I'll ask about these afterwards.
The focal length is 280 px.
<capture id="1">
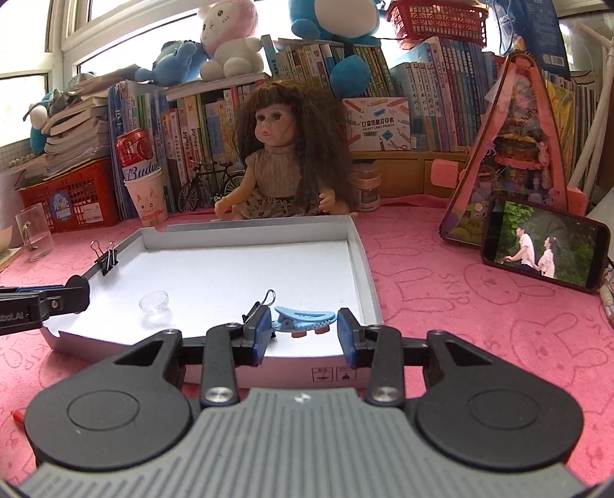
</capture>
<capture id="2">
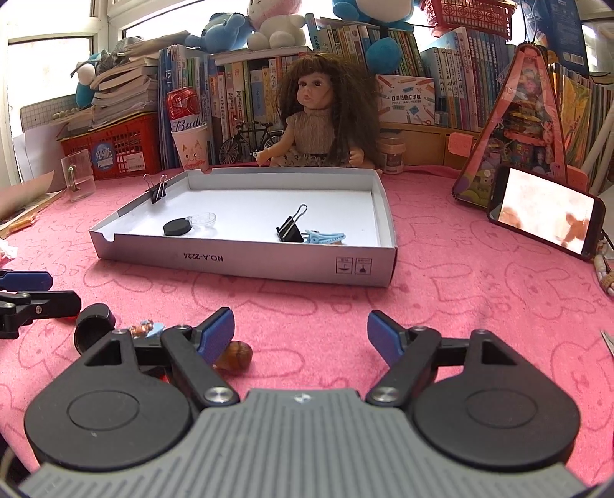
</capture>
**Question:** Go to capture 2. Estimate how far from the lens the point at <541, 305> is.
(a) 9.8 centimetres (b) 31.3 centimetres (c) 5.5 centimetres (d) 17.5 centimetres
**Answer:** d

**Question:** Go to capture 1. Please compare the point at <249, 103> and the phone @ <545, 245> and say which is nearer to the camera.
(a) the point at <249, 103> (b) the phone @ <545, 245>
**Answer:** b

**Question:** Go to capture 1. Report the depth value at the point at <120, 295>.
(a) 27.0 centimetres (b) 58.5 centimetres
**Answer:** a

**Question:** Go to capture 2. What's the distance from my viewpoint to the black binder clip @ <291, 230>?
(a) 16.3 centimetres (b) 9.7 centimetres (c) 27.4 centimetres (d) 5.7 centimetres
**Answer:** c

